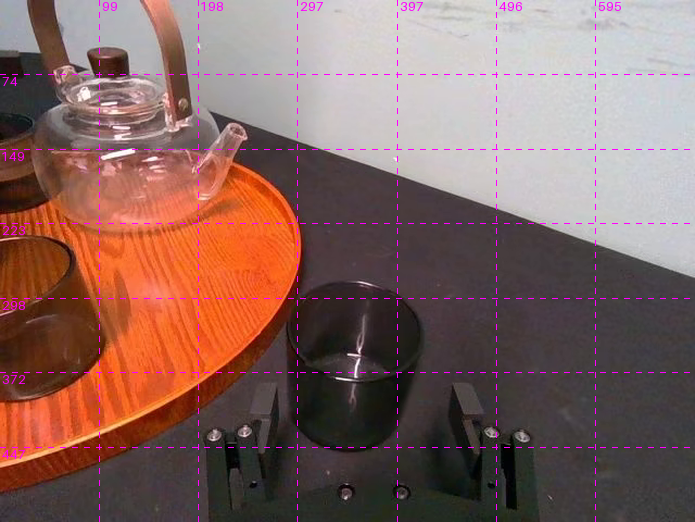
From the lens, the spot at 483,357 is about 27.1 centimeters away.
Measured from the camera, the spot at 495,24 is 35.4 centimeters away.
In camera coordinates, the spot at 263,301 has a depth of 28.9 centimeters.
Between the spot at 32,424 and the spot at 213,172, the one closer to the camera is the spot at 32,424.
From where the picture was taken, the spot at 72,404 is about 21.9 centimeters away.
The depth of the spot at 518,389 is 25.3 centimeters.
